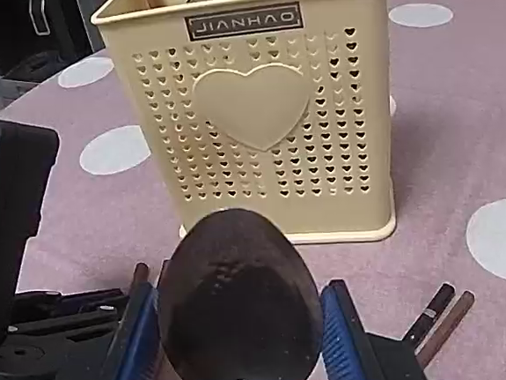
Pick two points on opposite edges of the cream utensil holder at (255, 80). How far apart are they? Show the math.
Physical span ≈ 12.8 cm
Opposite edges: (131, 100), (388, 91)
Span in the image = √((388 − 131)² + (100 − 91)²) = 257 px
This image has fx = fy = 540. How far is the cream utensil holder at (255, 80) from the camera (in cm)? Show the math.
Distance = focal length × physical span / span in the image = 540 × 12.8 / 257 = 26.9 cm
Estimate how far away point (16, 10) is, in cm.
100.1
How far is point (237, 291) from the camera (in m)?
0.109
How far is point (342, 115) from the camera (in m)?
0.260
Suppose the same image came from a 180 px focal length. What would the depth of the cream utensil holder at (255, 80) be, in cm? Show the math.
Distance = focal length × physical span / span in the image = 180 × 12.8 / 257 = 9.0 cm
